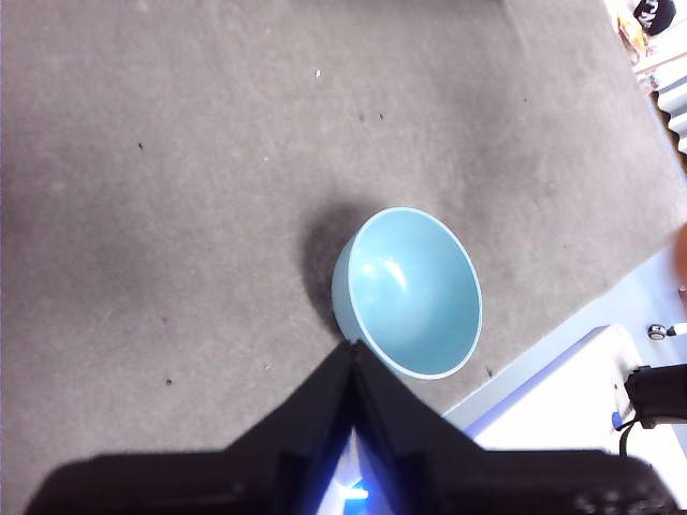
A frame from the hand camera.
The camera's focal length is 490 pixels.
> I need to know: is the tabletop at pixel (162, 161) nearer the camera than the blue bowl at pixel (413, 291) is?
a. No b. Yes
b.
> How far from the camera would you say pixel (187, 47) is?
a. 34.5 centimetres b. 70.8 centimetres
a.
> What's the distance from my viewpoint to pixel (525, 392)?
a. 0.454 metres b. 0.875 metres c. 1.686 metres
a.
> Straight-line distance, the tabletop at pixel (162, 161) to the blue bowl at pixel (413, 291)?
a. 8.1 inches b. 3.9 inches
a.
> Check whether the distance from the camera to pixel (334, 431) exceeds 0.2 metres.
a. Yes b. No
b.
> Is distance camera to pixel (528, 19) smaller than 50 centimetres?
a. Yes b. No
b.
